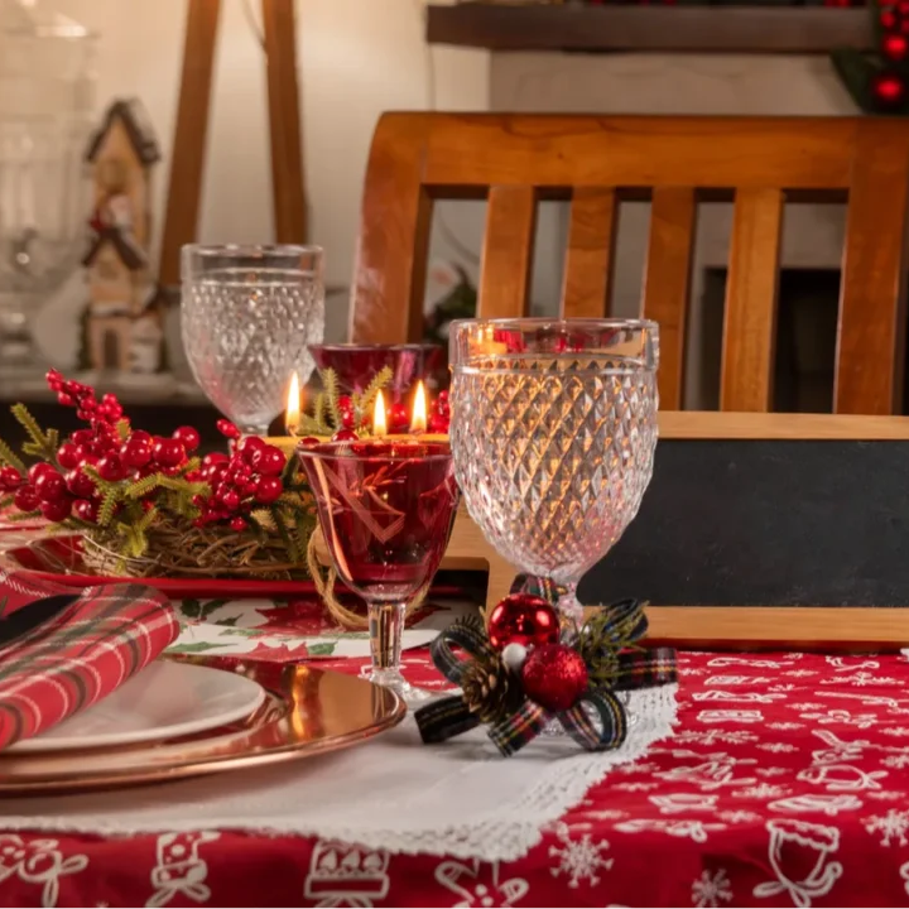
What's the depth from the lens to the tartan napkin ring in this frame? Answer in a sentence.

In camera coordinates, the tartan napkin ring has a depth of 43.0 inches.

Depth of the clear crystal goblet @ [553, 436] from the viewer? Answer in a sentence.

The estimated depth of the clear crystal goblet @ [553, 436] from the camera is 46.9 inches.

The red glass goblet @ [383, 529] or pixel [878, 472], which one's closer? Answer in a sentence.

Looking at pixel [878, 472] and the red glass goblet @ [383, 529], the camera sits closer to the red glass goblet @ [383, 529].

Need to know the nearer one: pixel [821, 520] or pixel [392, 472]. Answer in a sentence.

In the comparison between pixel [821, 520] and pixel [392, 472], the closer to the camera is pixel [392, 472].

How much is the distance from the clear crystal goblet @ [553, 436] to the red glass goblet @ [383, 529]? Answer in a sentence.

The vector from the clear crystal goblet @ [553, 436] to the red glass goblet @ [383, 529] has a length of 3.5 inches.

